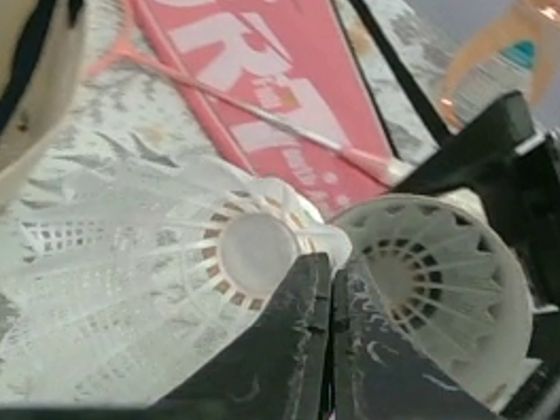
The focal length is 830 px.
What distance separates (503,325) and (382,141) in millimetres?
473

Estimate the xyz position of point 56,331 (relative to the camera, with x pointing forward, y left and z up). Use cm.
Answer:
(58.3, 15.2, -8.3)

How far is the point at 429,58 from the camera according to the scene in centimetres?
86.8

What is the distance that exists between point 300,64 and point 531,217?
1.436ft

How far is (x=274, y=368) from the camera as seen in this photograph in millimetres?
92

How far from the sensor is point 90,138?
67.7 centimetres

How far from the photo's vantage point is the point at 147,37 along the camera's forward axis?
74.8 centimetres

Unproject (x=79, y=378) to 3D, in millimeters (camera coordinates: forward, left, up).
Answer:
(571, 133, -112)

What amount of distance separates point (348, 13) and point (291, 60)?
13.0 centimetres

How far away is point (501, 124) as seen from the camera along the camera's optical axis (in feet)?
1.101

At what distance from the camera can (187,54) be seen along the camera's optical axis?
0.739 meters

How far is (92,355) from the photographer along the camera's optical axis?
58.2 centimetres

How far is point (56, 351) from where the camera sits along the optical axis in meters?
0.578

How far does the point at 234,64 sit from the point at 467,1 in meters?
0.329

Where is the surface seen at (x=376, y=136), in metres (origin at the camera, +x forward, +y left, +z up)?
(0.758, -0.090, 0.068)

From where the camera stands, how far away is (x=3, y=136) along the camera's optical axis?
49.3 cm
